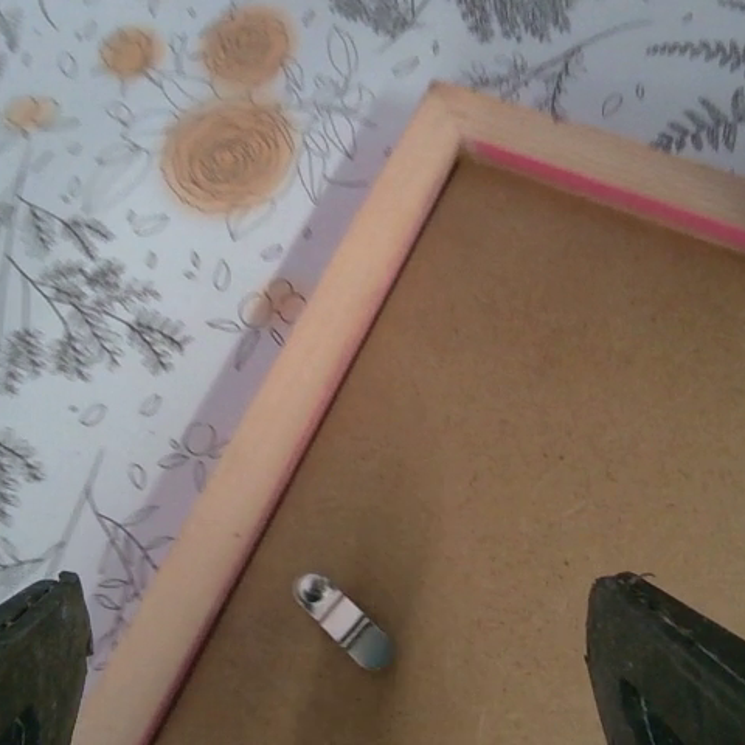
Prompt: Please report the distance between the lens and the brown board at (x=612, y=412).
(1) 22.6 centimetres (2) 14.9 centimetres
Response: 2

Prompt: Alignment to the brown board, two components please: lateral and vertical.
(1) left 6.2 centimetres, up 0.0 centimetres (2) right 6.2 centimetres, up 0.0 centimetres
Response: 2

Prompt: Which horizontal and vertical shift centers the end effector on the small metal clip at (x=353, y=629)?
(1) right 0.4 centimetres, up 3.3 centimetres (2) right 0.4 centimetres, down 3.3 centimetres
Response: 2

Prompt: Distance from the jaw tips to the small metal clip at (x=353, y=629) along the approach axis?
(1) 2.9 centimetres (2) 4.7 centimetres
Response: 1

